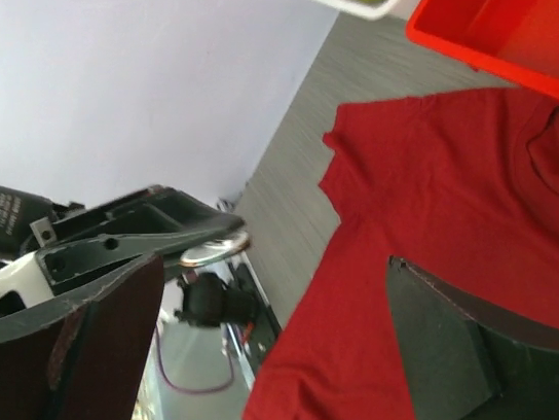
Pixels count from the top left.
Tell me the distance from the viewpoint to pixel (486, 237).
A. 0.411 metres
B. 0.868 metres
A. 0.411 metres
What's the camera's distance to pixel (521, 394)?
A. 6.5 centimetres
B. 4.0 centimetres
A. 6.5 centimetres
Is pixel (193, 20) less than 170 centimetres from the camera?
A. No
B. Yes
B. Yes
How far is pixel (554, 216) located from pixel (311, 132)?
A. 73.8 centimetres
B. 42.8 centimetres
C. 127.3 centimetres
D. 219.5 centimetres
B. 42.8 centimetres
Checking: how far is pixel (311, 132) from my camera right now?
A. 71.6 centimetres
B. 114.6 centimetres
A. 71.6 centimetres
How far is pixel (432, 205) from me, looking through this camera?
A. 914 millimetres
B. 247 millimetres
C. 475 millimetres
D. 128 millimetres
C. 475 millimetres
